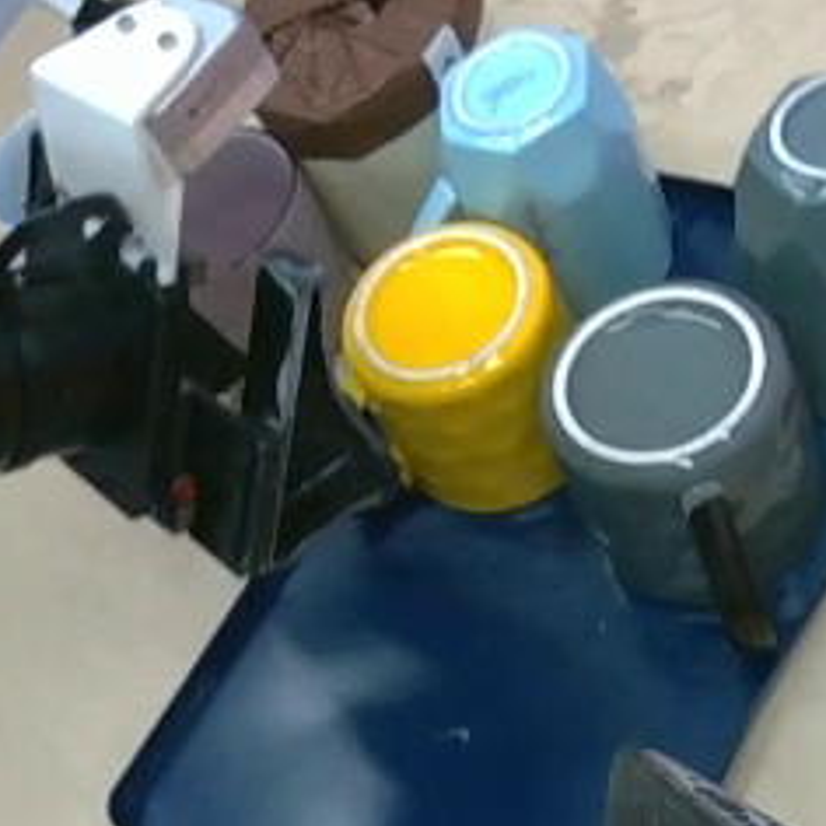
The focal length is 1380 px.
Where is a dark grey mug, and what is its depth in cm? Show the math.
Location: (684, 435)
Endpoints: (627, 296), (772, 645)
Apparent size = sqrt((772 - 627)^2 + (645 - 296)^2) = 378 px
True size: about 13.0 cm
Distance from the camera = focal length * true size / apparent size = 1380 * 13.0 / 378 = 47.5 cm
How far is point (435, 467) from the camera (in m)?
0.548
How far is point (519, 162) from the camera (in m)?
0.509
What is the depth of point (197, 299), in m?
0.451
